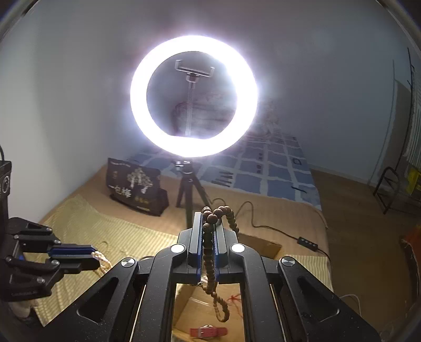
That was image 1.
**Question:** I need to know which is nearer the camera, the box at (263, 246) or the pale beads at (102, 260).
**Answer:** That would be the pale beads.

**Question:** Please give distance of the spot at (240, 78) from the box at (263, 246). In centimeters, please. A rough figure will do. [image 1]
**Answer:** I'd say 36 cm.

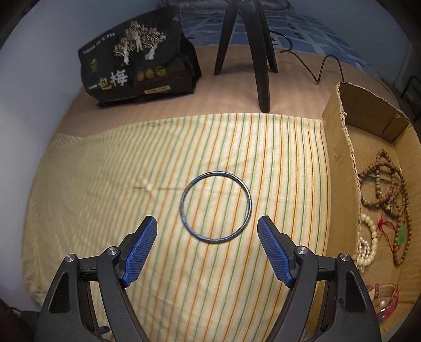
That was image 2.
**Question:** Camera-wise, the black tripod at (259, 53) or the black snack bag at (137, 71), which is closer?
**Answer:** the black tripod

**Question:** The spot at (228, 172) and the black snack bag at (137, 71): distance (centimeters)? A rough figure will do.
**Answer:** They're about 21 cm apart.

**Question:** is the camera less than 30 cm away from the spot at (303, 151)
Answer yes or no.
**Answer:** yes

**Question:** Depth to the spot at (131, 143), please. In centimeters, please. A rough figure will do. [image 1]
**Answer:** 86 cm.

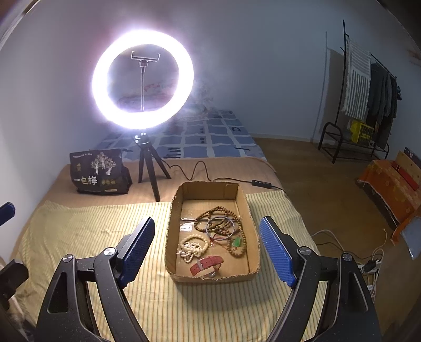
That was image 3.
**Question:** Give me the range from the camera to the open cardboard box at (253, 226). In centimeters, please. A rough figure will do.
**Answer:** Roughly 32 cm from the viewpoint.

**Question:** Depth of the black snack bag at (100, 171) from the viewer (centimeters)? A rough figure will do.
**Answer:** 45 cm, roughly.

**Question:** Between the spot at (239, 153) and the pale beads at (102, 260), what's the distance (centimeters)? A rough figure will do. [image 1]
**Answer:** Roughly 87 cm in a straight line.

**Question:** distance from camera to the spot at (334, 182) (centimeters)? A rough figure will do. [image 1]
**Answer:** Maybe 123 cm.

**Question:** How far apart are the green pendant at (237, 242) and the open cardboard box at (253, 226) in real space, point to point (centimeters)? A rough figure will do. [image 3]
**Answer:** I get 6 cm.

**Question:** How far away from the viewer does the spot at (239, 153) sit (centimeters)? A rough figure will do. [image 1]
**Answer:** It's roughly 91 cm from the lens.

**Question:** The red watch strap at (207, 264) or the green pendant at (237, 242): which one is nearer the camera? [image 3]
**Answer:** the red watch strap

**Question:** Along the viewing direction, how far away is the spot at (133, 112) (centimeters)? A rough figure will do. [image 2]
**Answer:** The camera is 24 cm from the spot at (133, 112).

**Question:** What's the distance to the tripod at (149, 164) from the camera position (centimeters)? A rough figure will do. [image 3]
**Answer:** I'd say 45 cm.

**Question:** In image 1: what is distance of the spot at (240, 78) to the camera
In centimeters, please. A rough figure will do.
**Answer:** 25 cm or so.

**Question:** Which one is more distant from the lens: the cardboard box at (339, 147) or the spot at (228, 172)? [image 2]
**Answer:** Looks like the spot at (228, 172).

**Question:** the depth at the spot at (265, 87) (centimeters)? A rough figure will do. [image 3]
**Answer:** It's roughly 144 cm from the lens.

